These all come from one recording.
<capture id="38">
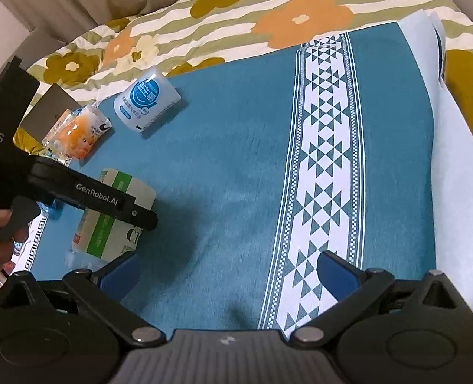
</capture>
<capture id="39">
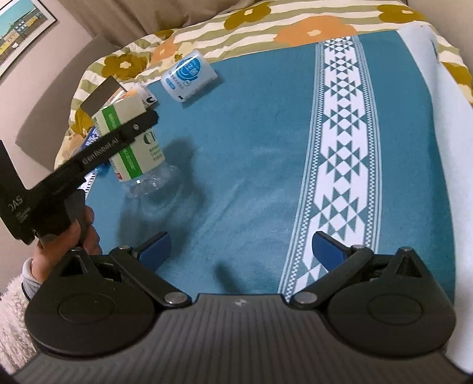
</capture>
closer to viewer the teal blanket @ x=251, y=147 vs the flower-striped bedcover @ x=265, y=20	teal blanket
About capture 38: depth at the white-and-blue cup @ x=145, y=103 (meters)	0.32
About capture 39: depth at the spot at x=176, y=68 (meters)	0.29
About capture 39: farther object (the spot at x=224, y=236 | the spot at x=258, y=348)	spot at x=224, y=236
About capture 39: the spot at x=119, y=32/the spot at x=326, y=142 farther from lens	spot at x=119, y=32
